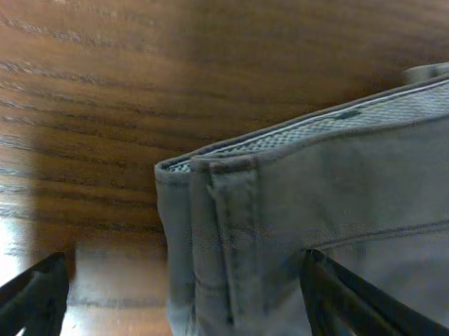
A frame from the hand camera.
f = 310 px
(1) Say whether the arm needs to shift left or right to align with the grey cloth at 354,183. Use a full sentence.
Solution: Relative to the end effector, the grey cloth at 354,183 falls on the right.
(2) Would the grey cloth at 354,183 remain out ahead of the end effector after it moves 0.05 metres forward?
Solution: no
